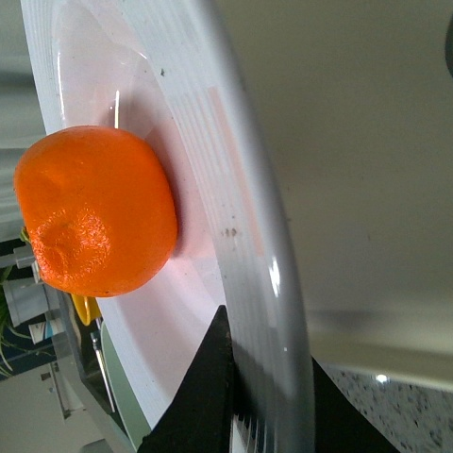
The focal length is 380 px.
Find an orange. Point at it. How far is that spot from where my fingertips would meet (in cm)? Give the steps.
Where the fingertips would meet: at (233, 315), depth ≈ 10.0 cm
Orange: at (93, 193), depth ≈ 12.8 cm
Forward = object depth − fingertip depth = 12.8 − 10.0 = 2.8 cm
Right of the fingertips ≈ -4.6 cm
Down from the fingertips ≈ -3.5 cm
Total distance = √(forward² + right² + down²) = √(2.8² + (-4.6)² + (-3.5)²) = 6.4 cm
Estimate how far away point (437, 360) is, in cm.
11.8
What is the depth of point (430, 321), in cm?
11.9
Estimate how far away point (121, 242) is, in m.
0.133
